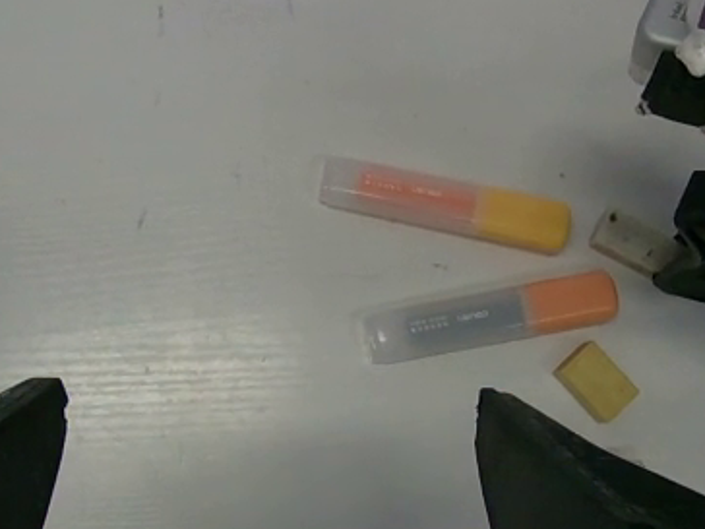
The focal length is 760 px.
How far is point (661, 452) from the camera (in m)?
0.355
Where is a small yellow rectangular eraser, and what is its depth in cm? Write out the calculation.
Pixel: (599, 386)
Edge pixels: (569, 356), (623, 409)
Span in the image = √((623 − 569)² + (409 − 356)²) = 76 px
Physical span ≈ 3.4 cm
Depth = focal length × physical span / span in the image = 760 × 3.4 / 76 = 34.0 cm
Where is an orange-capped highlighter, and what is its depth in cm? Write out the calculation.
Pixel: (475, 212)
Edge pixels: (321, 177), (568, 230)
Span in the image = √((568 − 321)² + (230 − 177)²) = 253 px
Physical span ≈ 11.7 cm
Depth = focal length × physical span / span in the image = 760 × 11.7 / 253 = 35.1 cm
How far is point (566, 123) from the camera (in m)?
0.376
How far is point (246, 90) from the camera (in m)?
0.370
